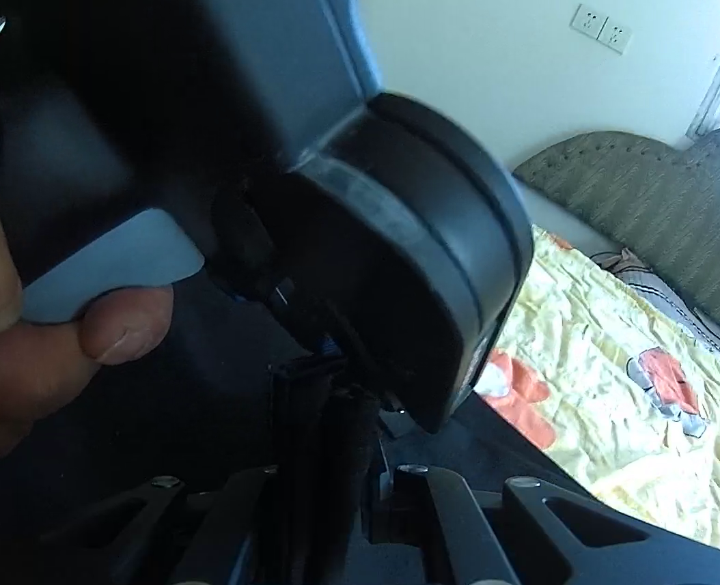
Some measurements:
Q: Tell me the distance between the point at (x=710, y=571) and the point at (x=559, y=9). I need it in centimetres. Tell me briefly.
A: The point at (x=710, y=571) and the point at (x=559, y=9) are 158.6 centimetres apart.
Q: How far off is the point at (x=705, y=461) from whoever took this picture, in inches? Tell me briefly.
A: The point at (x=705, y=461) appears at a camera distance of 12.2 inches.
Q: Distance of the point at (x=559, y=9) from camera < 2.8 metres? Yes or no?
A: yes
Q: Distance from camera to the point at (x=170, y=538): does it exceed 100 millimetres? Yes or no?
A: no
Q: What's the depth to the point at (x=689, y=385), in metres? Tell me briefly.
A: The point at (x=689, y=385) appears at a camera distance of 0.451 metres.
